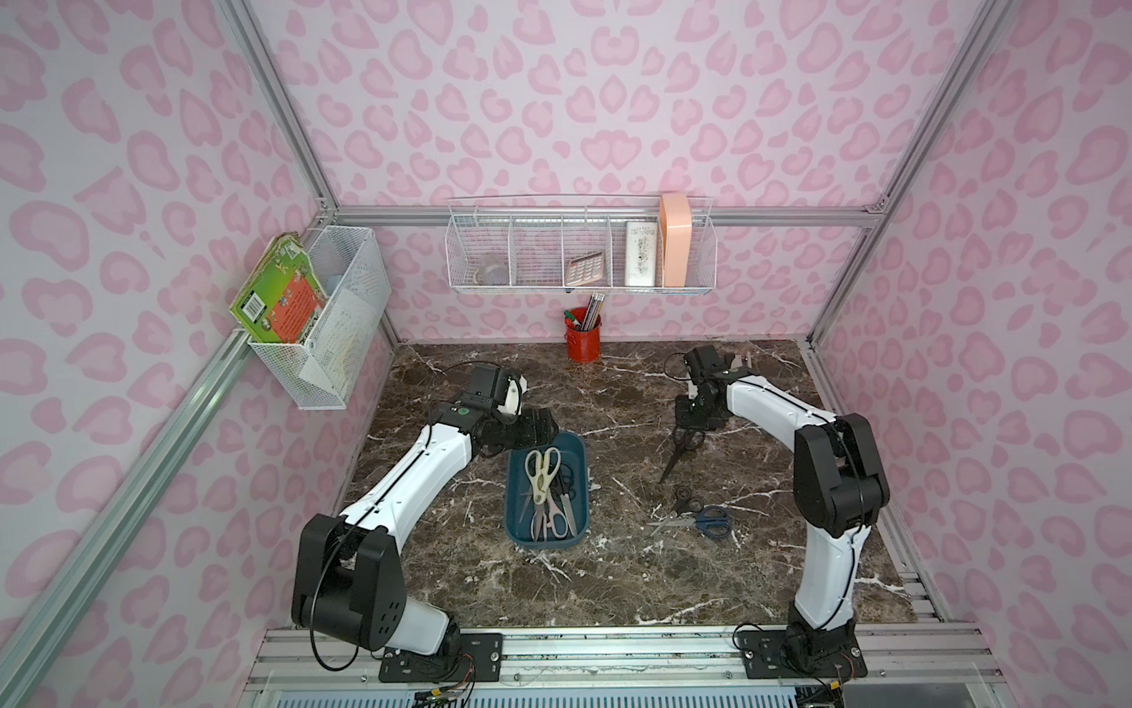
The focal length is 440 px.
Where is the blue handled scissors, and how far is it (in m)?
(688, 512), 0.916 m
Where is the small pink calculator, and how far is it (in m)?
(584, 269), 0.961 m
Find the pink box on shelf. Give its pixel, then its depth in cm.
(676, 220), 82.6 cm
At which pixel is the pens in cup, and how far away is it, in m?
(594, 309), 1.139 m
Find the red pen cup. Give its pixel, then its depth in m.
(582, 347), 1.174 m
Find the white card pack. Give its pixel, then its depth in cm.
(641, 238), 93.4 cm
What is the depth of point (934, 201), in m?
0.861
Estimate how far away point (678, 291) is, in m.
0.956
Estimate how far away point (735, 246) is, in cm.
105.8
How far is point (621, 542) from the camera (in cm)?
88.1
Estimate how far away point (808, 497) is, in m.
0.532
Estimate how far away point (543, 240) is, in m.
1.000
